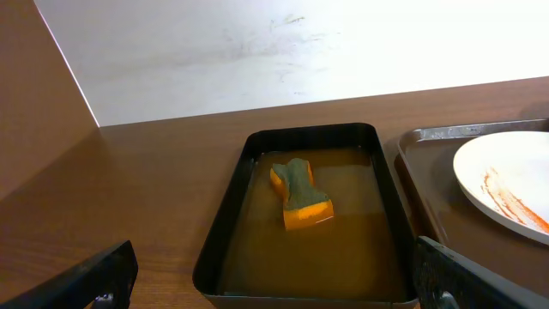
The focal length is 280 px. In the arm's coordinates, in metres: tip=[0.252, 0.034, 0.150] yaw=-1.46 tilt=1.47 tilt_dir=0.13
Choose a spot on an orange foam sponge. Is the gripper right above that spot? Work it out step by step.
Orange foam sponge: at (305, 202)
Where the gripper would land: below the image
Offset right in the image ≈ 0.012 m
Offset up in the image ≈ 0.178 m
Image right, in the arm's axes = (cos(yaw), sin(yaw)) = (cos(-1.46), sin(-1.46)) = (0.111, -0.994)
Image up, in the arm's axes = (-sin(yaw), cos(yaw)) = (0.994, 0.111)
Move = offset right × image right + offset up × image up = 0.012 × (0.111, -0.994) + 0.178 × (0.994, 0.111) = (0.178, 0.008) m
New position = tip + move = (0.252, 0.034) + (0.178, 0.008) = (0.430, 0.042) m
Distance to move = √(0.178² + 0.008²) = 0.178 m
Lined up (within 0.02 m)? 0.178 ≥ 0.02, so no
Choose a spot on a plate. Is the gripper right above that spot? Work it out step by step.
Plate: at (502, 159)
Where the gripper would land: below the image
Offset right in the image ≈ 0.264 m
Offset up in the image ≈ 0.233 m
Image right, in the arm's axes = (cos(yaw), sin(yaw)) = (cos(-1.46), sin(-1.46)) = (0.111, -0.994)
Image up, in the arm's axes = (-sin(yaw), cos(yaw)) = (0.994, 0.111)
Move = offset right × image right + offset up × image up = 0.264 × (0.111, -0.994) + 0.233 × (0.994, 0.111) = (0.261, -0.237) m
New position = tip + move = (0.252, 0.034) + (0.261, -0.237) = (0.513, -0.203) m
Distance to move = √(0.261² + (-0.237)²) = 0.353 m
Lined up (within 0.02 m)? 0.353 ≥ 0.02, so no
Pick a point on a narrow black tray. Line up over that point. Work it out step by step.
Narrow black tray: at (349, 136)
Where the gripper would land: below the image
Offset right in the image ≈ 0.089 m
Offset up in the image ≈ 0.310 m
Image right, in the arm's axes = (cos(yaw), sin(yaw)) = (cos(-1.46), sin(-1.46)) = (0.111, -0.994)
Image up, in the arm's axes = (-sin(yaw), cos(yaw)) = (0.994, 0.111)
Move = offset right × image right + offset up × image up = 0.089 × (0.111, -0.994) + 0.310 × (0.994, 0.111) = (0.318, -0.054) m
New position = tip + move = (0.252, 0.034) + (0.318, -0.054) = (0.570, -0.020) m
Distance to move = √(0.318² + (-0.054)²) = 0.323 m
Lined up already (within 0.02 m)? 0.323 ≥ 0.02, so no
